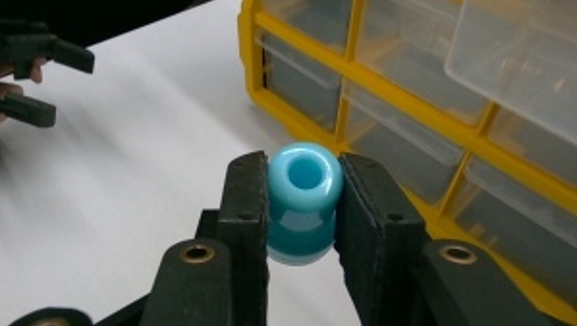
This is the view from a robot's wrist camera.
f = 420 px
distance camera the point at (x=292, y=81)
No need to be exact.
about 17 inches
Using depth, how far is the point at (x=261, y=188) from the point at (x=344, y=230)? No need to be exact.
about 1 inch
Between the point at (x=109, y=108) and the point at (x=74, y=213), what's closest to the camera?
the point at (x=74, y=213)
Give an estimate of the distance between the point at (x=109, y=108) and the point at (x=292, y=81). No need to be exact.
about 9 inches
i need the depth for the point at (x=344, y=230)
No need to be exact.
about 4 inches
